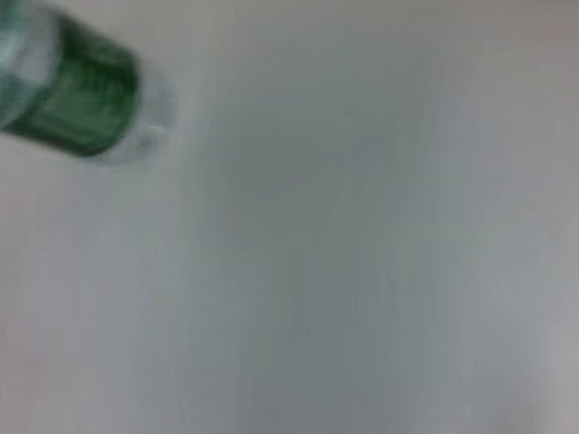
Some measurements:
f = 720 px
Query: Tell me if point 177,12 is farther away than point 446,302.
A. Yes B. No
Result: A
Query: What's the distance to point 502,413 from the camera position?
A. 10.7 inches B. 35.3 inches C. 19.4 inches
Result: A
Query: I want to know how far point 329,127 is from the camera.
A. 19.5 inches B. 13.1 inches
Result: B
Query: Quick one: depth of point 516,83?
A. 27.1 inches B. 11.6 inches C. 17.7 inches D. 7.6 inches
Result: B
